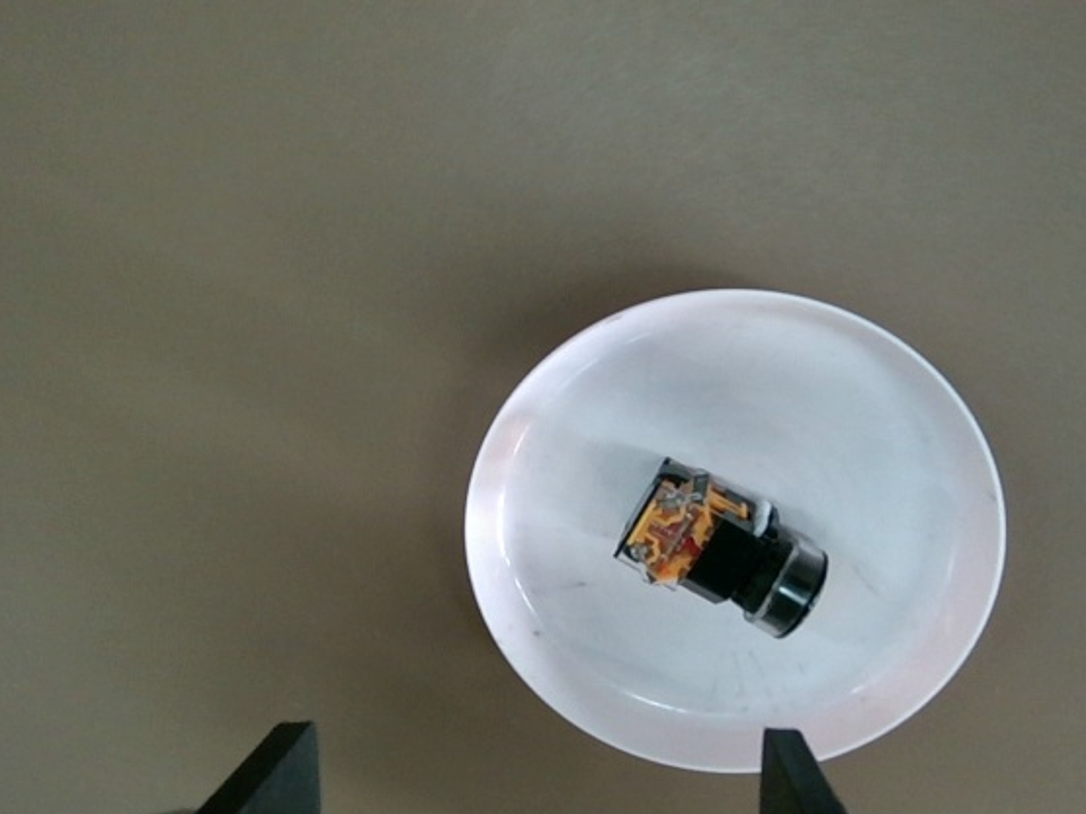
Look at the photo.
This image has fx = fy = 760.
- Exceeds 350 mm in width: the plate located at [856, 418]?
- no
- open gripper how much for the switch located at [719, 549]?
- Around 39 mm across.
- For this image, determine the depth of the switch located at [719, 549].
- Roughly 251 mm from the viewpoint.
